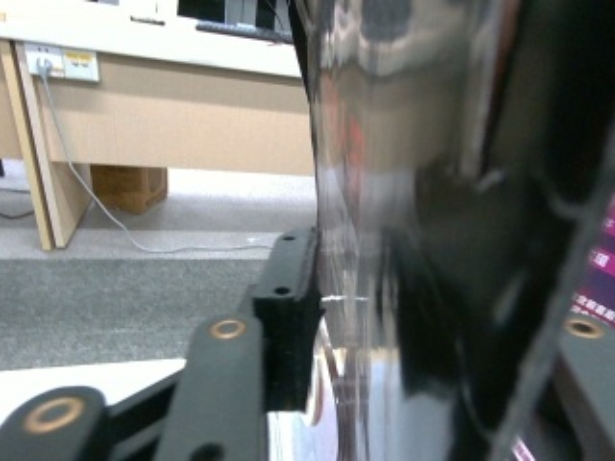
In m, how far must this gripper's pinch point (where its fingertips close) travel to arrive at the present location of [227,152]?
1.387

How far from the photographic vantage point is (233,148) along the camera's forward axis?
1.437 m

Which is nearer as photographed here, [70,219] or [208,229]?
[70,219]

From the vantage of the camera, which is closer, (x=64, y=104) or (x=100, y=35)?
(x=100, y=35)

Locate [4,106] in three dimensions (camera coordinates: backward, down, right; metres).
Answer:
(-1.245, -0.348, -0.844)

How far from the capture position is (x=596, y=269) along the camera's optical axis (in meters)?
0.198

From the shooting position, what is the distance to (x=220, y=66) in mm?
1253

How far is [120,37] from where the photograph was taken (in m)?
1.180

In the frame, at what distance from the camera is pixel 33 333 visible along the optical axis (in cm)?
120.2

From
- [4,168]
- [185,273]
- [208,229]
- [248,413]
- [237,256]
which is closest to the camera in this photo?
[248,413]

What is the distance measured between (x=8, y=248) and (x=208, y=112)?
826 mm

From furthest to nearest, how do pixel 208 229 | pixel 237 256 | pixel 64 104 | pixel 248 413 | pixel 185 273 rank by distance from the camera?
pixel 208 229, pixel 237 256, pixel 185 273, pixel 64 104, pixel 248 413

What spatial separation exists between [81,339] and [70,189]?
0.601 metres

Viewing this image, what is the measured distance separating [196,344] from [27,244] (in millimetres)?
1730

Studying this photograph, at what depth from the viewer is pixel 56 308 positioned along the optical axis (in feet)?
4.229

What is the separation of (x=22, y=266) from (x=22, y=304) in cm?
19.2

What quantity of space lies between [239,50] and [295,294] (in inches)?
51.16

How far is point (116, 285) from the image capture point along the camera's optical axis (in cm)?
140.9

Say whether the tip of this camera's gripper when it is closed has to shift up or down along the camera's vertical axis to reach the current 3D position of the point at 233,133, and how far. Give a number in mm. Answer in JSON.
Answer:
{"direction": "up", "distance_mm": 329}

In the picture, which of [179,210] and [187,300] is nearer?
[187,300]

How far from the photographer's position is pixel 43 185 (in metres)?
1.404

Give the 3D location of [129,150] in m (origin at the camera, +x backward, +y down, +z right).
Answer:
(-1.385, -0.255, -0.563)

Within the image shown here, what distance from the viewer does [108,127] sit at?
1.333 metres

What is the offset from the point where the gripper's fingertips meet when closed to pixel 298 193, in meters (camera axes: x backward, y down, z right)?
(-2.081, -0.203, -0.059)

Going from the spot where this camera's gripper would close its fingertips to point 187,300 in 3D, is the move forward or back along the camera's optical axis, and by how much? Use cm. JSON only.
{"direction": "forward", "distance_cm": 128.1}

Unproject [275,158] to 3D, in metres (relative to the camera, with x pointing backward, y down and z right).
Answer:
(-1.483, -0.253, -0.107)

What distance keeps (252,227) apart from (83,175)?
65.7cm
